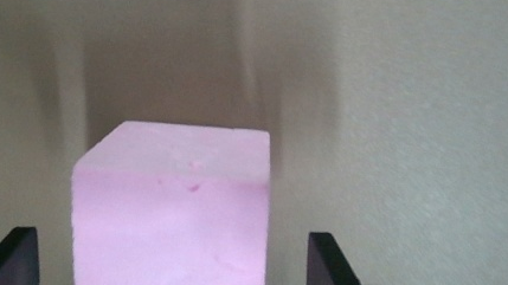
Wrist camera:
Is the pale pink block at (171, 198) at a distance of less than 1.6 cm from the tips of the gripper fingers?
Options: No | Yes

No

